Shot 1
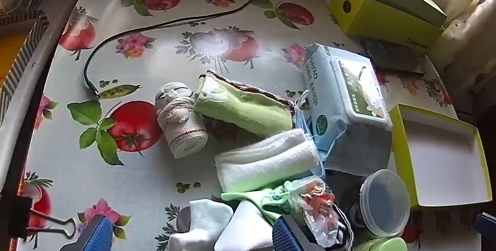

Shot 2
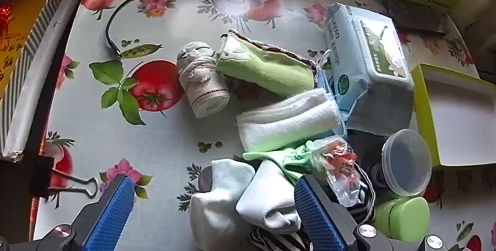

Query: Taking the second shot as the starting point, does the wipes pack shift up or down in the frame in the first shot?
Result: down
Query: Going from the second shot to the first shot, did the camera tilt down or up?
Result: up
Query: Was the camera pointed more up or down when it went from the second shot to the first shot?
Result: up
